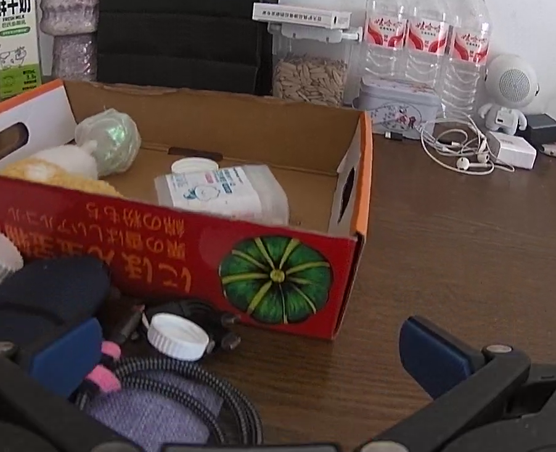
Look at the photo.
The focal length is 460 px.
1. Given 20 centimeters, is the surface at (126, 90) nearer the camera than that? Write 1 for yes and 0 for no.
0
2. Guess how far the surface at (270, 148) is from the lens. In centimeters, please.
44.6
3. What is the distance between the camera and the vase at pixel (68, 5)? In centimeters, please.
59.3
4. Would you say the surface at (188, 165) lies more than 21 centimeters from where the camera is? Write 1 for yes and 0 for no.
1
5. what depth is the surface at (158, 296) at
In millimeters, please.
263
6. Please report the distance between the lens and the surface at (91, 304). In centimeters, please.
21.4
